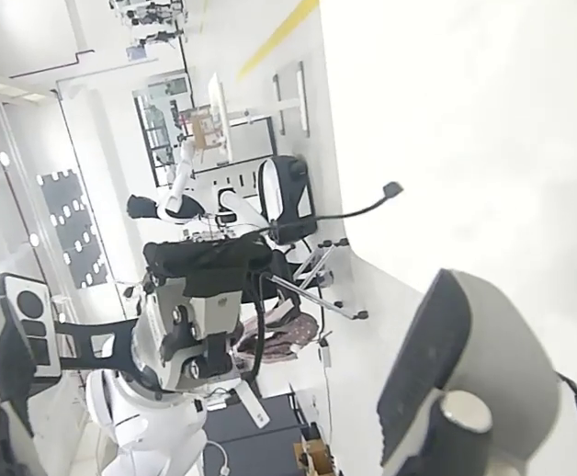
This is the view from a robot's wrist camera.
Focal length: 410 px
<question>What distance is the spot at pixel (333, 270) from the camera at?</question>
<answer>~3140 mm</answer>
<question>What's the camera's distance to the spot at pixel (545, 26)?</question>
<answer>~306 mm</answer>
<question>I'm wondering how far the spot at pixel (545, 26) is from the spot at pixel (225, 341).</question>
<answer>~283 mm</answer>
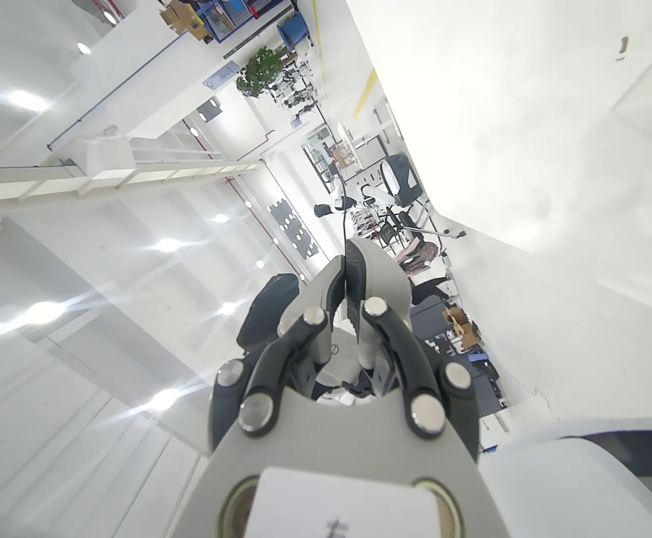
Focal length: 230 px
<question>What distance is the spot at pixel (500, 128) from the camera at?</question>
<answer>~257 mm</answer>
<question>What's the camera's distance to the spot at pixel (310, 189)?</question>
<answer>~7071 mm</answer>
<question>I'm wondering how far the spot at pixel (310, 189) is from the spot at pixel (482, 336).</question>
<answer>~5769 mm</answer>
